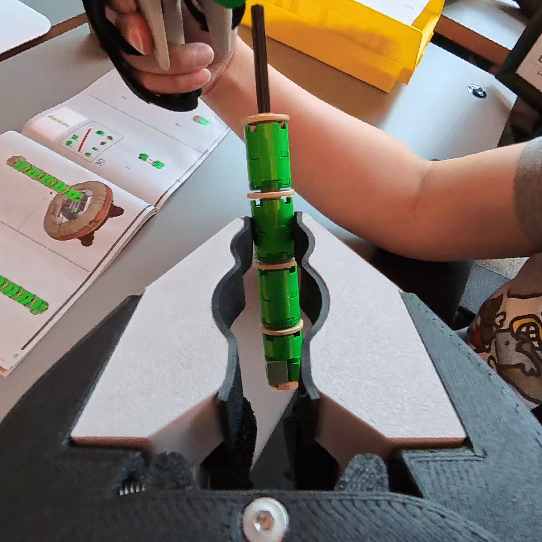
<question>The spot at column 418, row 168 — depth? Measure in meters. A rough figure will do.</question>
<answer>Approx. 0.36 m</answer>
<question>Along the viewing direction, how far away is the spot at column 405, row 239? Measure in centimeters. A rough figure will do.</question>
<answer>Approx. 38 cm</answer>
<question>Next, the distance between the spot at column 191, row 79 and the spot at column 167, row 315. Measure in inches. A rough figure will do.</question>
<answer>Approx. 9 in</answer>
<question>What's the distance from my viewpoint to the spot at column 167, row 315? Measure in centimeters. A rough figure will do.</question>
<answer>Approx. 9 cm</answer>
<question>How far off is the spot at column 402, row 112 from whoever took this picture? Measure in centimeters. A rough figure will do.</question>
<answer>Approx. 57 cm</answer>
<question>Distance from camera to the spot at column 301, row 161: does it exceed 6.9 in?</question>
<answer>Yes</answer>
